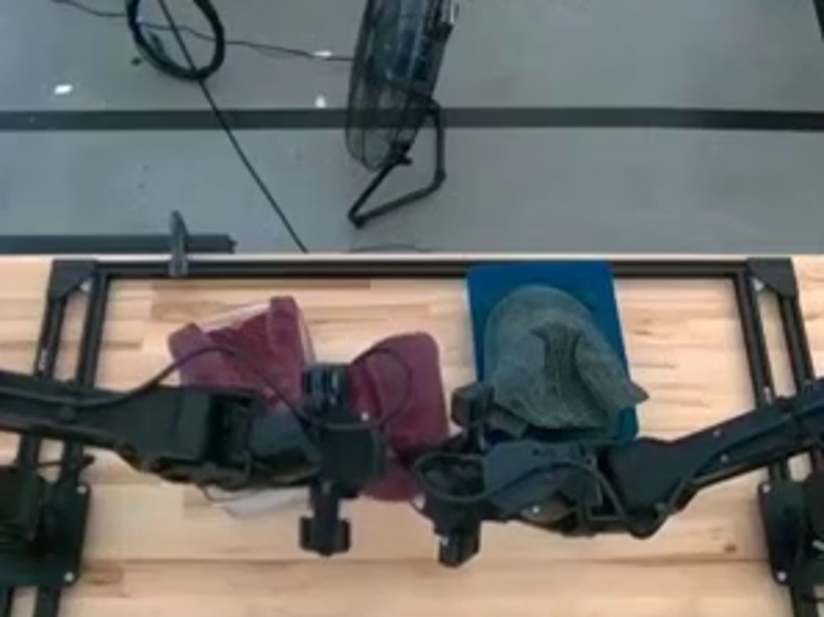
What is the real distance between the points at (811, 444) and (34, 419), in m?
0.599
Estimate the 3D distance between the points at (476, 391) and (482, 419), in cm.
2.9
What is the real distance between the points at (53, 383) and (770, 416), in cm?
56.7
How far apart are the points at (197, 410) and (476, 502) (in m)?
0.266
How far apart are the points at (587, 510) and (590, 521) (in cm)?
1.0
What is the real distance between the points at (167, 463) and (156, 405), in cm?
4.8
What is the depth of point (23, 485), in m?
0.899
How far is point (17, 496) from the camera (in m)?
0.895
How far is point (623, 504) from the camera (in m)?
0.763
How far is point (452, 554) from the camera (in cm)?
86.5
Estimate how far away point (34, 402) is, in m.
0.675
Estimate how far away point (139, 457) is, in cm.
70.8
